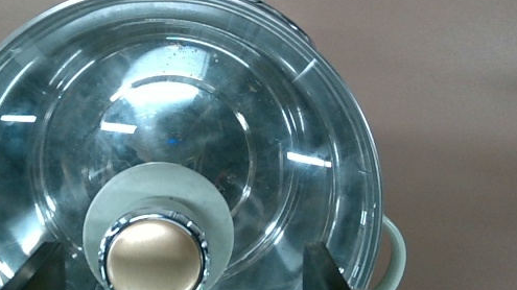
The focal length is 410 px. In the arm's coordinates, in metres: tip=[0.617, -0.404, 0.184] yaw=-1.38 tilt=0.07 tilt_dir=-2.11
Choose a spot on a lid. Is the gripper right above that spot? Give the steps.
Lid: at (189, 171)
Where the gripper would land: (184, 250)
Error right in the image ≈ 0.003 m
Error up in the image ≈ 0.024 m
Image right, in the arm's axes = (cos(yaw), sin(yaw)) = (cos(-1.38), sin(-1.38)) = (0.190, -0.982)
Image up, in the arm's axes = (-sin(yaw), cos(yaw)) = (0.982, 0.190)
Move = error right · image right + error up · image up = 0.003 · (0.190, -0.982) + 0.024 · (0.982, 0.190) = (0.024, 0.002) m
Target = tip + move = (0.617, -0.404) + (0.024, 0.002) = (0.641, -0.402) m
Distance to move = √(0.024² + 0.002²) = 0.024 m
Lined up (within 0.02 m)? 0.024 ≥ 0.02, so no
